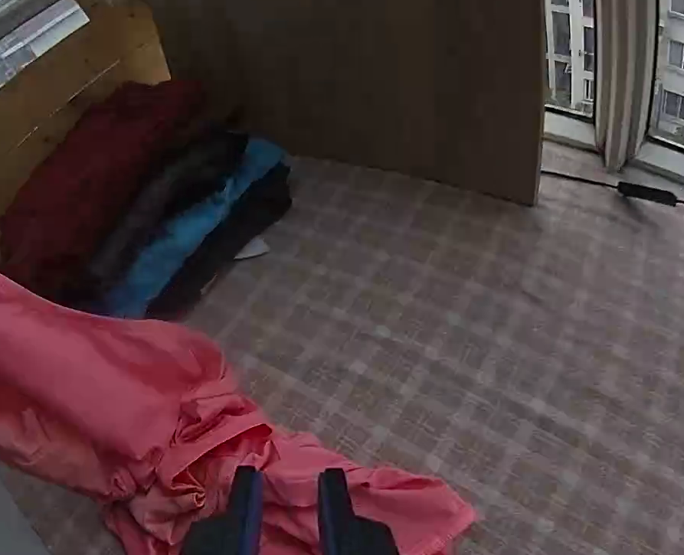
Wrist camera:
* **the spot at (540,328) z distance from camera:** 0.373 m
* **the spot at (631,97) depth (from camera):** 0.411 m
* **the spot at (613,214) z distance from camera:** 0.441 m
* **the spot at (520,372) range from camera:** 0.352 m
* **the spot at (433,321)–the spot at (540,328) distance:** 0.093 m
